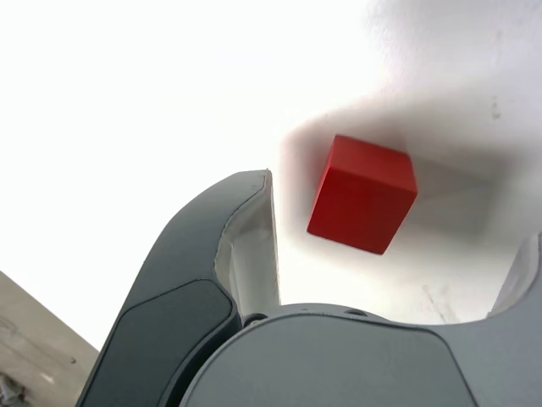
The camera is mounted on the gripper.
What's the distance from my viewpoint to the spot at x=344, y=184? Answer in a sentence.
The distance between the lens and the spot at x=344, y=184 is 14.9 centimetres.
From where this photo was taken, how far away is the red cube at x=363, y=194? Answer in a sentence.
The z-distance from the camera to the red cube at x=363, y=194 is 14.9 centimetres.
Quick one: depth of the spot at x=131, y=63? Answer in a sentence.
In camera coordinates, the spot at x=131, y=63 has a depth of 18.2 centimetres.
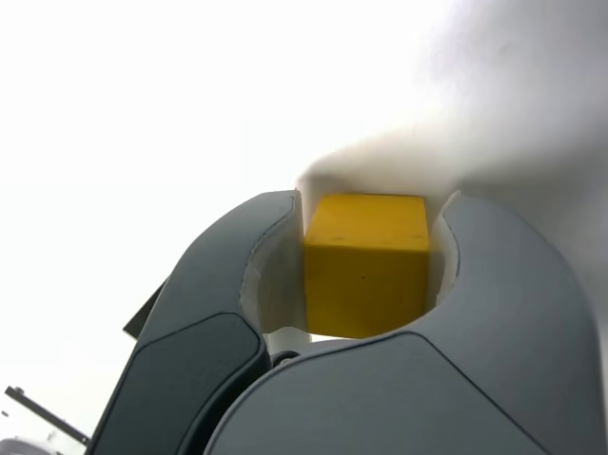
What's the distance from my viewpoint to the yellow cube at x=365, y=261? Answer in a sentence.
The distance between the lens and the yellow cube at x=365, y=261 is 11.4 centimetres.
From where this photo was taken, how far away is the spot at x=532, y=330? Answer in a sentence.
The z-distance from the camera to the spot at x=532, y=330 is 6.2 centimetres.
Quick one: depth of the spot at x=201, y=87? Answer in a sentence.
In camera coordinates, the spot at x=201, y=87 has a depth of 15.0 centimetres.
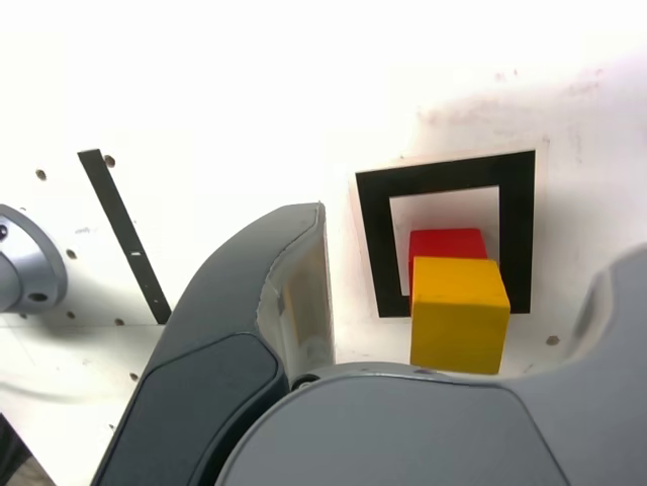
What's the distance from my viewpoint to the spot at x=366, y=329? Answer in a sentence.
The distance between the lens and the spot at x=366, y=329 is 28.7 centimetres.
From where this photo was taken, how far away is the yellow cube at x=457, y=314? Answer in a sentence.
The z-distance from the camera to the yellow cube at x=457, y=314 is 17.8 centimetres.
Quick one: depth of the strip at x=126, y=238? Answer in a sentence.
In camera coordinates, the strip at x=126, y=238 has a depth of 29.8 centimetres.
